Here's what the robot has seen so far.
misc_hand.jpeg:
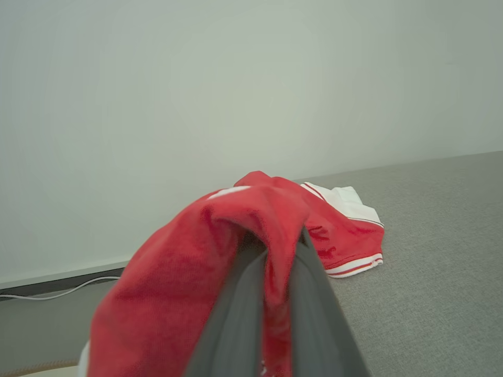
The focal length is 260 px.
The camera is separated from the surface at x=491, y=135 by 77.1 cm.
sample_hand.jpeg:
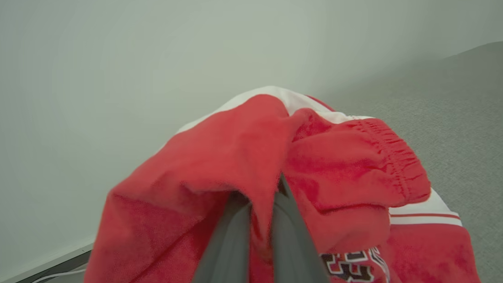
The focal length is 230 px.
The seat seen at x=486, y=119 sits 28.6 cm from the camera.
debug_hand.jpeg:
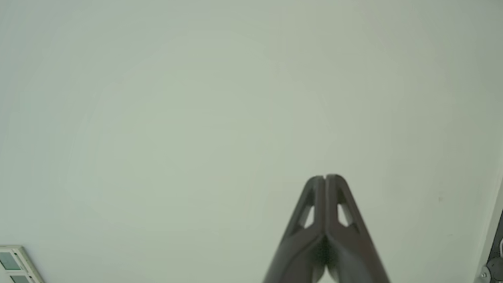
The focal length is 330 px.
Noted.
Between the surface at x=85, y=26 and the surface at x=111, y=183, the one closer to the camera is the surface at x=85, y=26.
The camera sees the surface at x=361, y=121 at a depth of 60.7 cm.
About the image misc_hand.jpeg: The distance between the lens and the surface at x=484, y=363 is 17.0 cm.
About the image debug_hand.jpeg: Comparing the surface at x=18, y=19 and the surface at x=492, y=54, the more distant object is the surface at x=18, y=19.
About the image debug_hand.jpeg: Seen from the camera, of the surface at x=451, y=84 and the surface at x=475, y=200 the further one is the surface at x=475, y=200.
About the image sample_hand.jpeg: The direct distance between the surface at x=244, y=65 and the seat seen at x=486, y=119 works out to 38.0 cm.
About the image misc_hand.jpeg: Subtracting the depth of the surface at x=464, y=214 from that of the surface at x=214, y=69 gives 25.6 cm.
